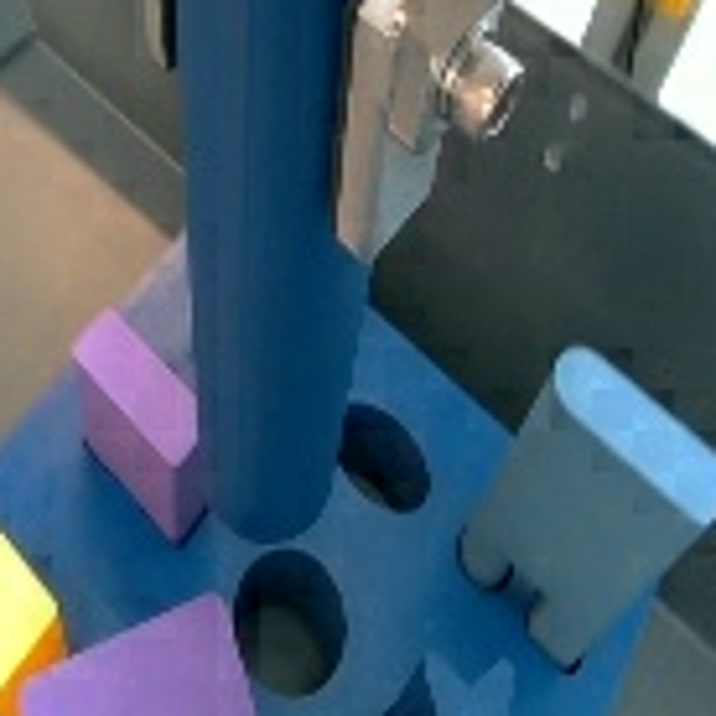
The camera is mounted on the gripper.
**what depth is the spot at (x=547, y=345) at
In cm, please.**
38 cm

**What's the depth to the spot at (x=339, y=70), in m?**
0.12 m

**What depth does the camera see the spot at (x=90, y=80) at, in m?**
0.46 m

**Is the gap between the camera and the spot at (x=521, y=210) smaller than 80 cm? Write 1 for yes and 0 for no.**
1

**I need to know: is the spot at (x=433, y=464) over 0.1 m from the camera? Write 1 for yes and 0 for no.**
1

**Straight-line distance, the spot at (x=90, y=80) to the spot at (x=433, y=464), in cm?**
27 cm

